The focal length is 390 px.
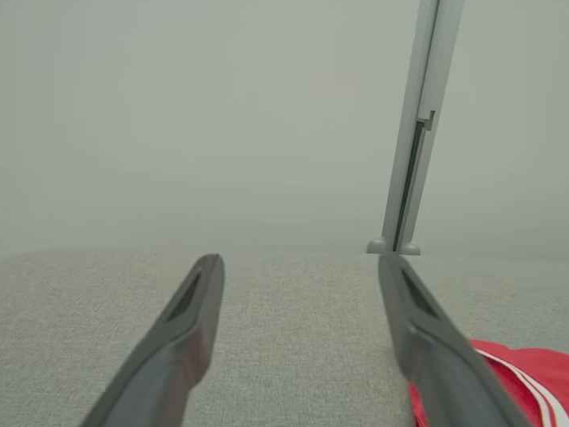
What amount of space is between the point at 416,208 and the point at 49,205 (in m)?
0.736

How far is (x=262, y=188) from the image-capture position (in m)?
0.778

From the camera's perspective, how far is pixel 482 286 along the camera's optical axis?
1.326 feet

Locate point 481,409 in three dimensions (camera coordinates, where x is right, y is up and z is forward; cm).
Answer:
(3.3, -3.2, 6.0)

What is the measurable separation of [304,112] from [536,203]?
0.498 meters

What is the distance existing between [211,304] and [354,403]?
0.674ft

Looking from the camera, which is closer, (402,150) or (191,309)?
(191,309)

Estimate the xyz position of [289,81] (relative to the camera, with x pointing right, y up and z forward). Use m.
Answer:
(0.011, 0.233, 0.703)

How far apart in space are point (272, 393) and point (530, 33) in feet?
2.337

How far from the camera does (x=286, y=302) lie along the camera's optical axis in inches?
14.48

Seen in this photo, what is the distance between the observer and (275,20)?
66.8 cm

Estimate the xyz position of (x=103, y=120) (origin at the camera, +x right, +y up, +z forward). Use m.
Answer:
(-0.328, 0.168, 0.739)

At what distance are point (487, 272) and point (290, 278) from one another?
9.19 inches

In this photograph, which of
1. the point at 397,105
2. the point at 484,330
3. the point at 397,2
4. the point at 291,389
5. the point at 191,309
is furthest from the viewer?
the point at 397,105

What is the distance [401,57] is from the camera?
680 mm

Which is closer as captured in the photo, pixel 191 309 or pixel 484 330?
pixel 191 309

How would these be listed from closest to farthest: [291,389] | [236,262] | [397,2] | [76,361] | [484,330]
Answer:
[291,389] → [76,361] → [484,330] → [236,262] → [397,2]

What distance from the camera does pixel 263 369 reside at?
0.282 m

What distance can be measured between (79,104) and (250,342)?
61.6cm

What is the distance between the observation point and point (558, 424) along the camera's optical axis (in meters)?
0.201

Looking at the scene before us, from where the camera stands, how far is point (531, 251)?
78.5 centimetres

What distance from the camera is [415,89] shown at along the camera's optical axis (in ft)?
2.293

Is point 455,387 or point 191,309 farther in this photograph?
point 191,309
